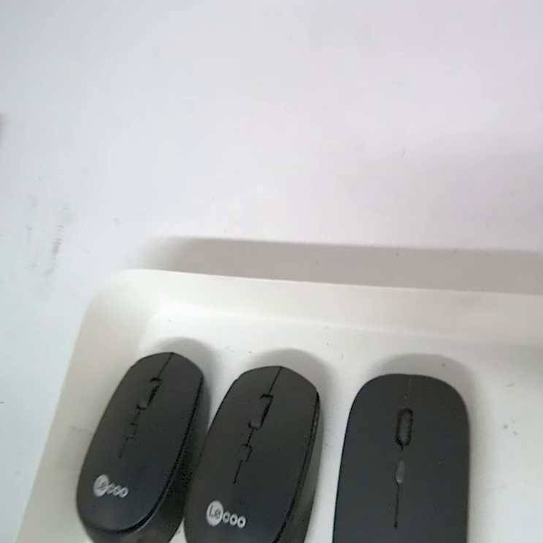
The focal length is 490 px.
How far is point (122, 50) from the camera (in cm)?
40.1
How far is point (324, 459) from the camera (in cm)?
24.9
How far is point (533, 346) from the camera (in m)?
0.233
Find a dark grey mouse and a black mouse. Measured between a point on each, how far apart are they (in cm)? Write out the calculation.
Dark grey mouse: at (135, 471), depth ~ 24.5 cm
Black mouse: at (404, 471), depth ~ 21.8 cm
Offset across the image ~ 13.0 cm
Depth offset = 24.5 - 21.8 = 2.7 cm
Distance = sqrt(offset across the image**2 + depth offset**2) = sqrt(13.0**2 + 2.7**2) = 13.3 cm
